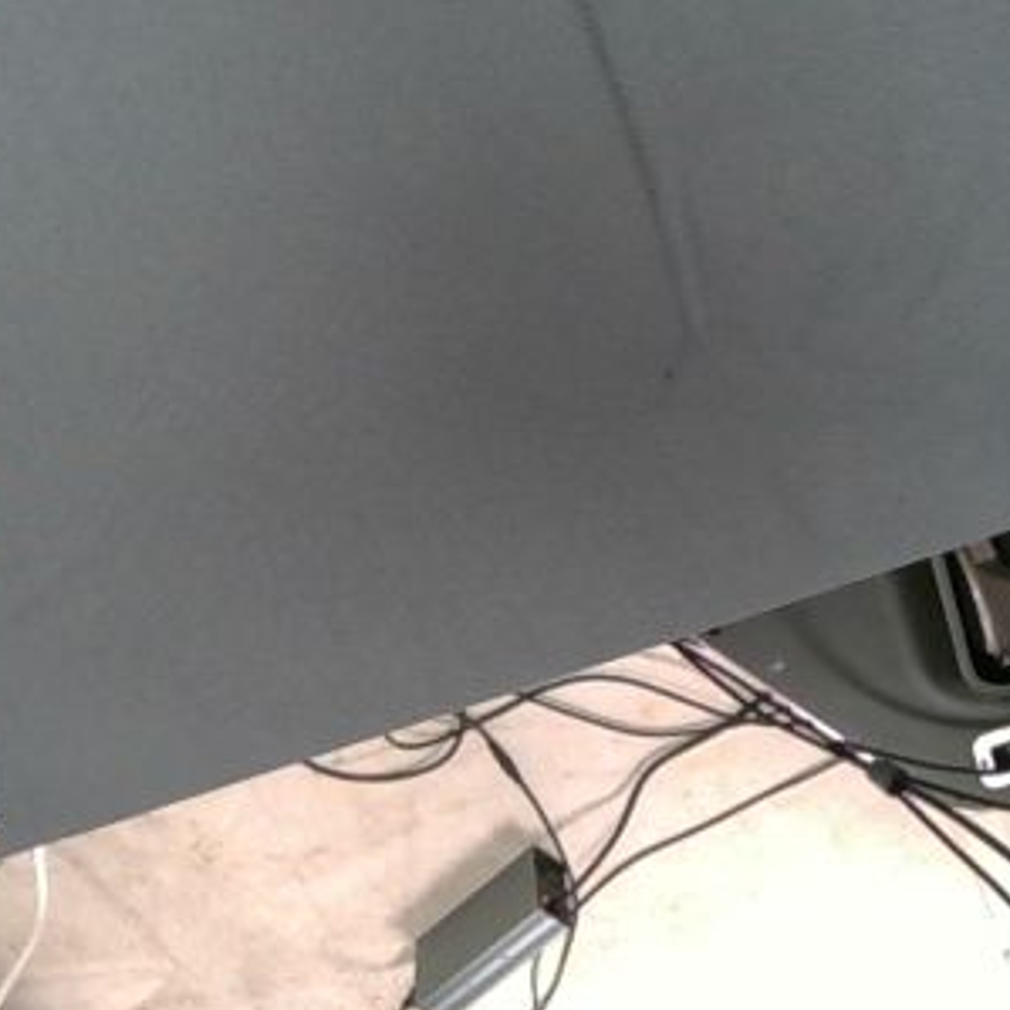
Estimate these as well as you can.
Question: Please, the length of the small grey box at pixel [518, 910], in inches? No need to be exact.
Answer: 9

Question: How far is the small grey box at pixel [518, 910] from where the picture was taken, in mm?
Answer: 1501

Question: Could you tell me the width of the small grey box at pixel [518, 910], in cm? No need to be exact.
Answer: 10

